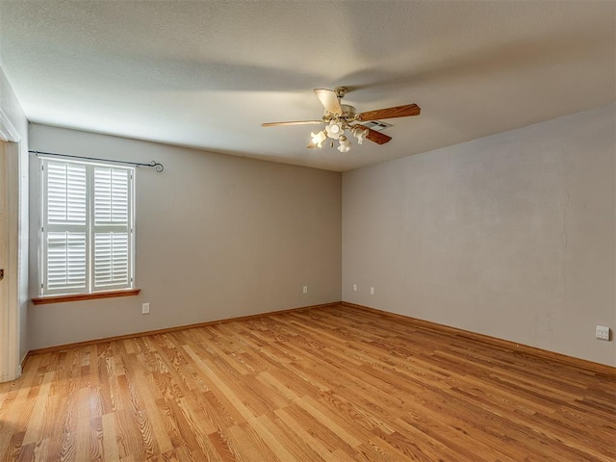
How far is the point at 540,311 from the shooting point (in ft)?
11.1

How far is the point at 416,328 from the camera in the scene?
4.40 metres

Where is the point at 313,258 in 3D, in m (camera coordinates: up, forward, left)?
(-0.49, 5.60, -0.09)

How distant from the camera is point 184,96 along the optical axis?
8.94 feet

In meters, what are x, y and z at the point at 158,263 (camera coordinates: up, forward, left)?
(-0.42, 4.12, 1.97)

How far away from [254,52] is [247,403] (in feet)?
8.22

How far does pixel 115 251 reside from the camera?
3.85 metres

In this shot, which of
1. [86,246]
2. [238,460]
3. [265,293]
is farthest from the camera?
[265,293]

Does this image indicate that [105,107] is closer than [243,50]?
No

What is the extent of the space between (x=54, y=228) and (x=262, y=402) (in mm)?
3022

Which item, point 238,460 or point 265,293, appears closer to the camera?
point 238,460

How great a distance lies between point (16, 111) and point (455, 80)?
371 cm

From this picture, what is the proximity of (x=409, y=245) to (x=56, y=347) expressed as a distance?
465cm

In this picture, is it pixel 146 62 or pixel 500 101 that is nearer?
pixel 146 62

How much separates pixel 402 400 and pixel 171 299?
3.15 metres

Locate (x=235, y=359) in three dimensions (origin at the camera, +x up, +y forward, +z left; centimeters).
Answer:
(-133, 324, 75)

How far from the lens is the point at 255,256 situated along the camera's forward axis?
4.96 metres

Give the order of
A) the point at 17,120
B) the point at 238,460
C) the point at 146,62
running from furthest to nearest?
the point at 17,120 → the point at 146,62 → the point at 238,460

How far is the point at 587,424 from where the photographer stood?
210 centimetres

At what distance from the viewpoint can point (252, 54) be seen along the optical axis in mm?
2084

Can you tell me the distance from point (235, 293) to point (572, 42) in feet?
14.6

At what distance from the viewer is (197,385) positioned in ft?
8.75

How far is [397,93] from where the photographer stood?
266 cm
